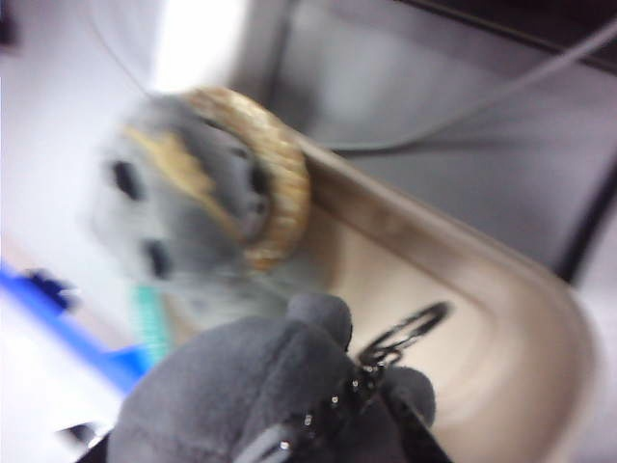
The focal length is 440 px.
Estimate, in the real 3D scene, the distance from pixel column 223, row 126 to pixel column 401, row 54. Report lengths in mm. Answer: Approximately 86 millimeters.
For pixel column 211, row 352 and pixel column 401, row 54, whose distance to the camera is larger? Answer: Pixel column 401, row 54.
How far is pixel column 223, row 126 from me, looking through this camera in mm? Answer: Approximately 160 millimeters.
